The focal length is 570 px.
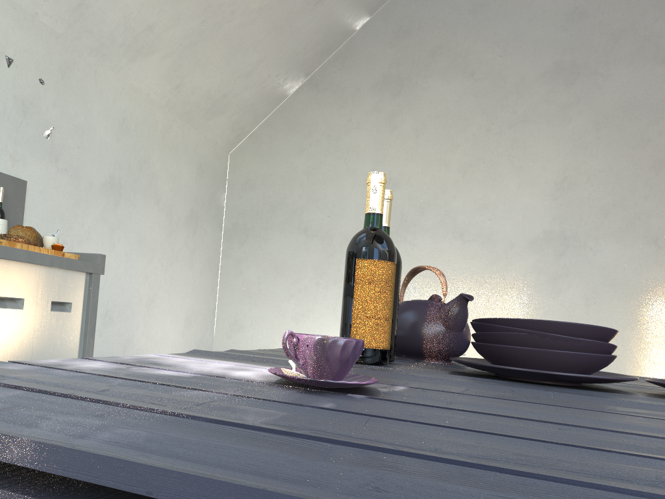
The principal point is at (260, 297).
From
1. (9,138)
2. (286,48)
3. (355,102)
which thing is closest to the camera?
(9,138)

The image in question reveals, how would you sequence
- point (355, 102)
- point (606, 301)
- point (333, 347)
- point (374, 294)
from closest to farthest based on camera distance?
1. point (333, 347)
2. point (374, 294)
3. point (606, 301)
4. point (355, 102)

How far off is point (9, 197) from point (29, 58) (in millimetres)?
770

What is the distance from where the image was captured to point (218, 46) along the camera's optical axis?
13.4 ft

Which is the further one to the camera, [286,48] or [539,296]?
[286,48]

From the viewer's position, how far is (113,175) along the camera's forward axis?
12.3 ft

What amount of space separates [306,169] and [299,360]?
4.61 meters

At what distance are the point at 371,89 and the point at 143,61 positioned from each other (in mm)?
2046

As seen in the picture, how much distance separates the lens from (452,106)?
4.59 m

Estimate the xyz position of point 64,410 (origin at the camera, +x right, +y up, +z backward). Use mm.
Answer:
(-123, -70, -351)

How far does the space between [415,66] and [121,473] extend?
5.09m

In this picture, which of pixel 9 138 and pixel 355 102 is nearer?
pixel 9 138

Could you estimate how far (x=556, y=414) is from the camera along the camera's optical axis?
543 mm

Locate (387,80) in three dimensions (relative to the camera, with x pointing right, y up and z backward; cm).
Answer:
(108, 184, -481)

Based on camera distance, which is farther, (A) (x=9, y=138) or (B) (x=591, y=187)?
(B) (x=591, y=187)

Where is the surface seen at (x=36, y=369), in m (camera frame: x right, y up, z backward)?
(-0.21, -0.07, -0.53)

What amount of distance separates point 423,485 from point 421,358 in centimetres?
109

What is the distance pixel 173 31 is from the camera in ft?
12.2

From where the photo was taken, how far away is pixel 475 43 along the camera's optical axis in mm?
4556

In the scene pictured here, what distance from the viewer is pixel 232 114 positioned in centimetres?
484

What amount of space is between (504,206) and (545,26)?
55.7 inches

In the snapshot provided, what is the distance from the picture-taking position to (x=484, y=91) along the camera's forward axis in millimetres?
4509

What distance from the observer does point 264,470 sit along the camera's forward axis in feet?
0.85
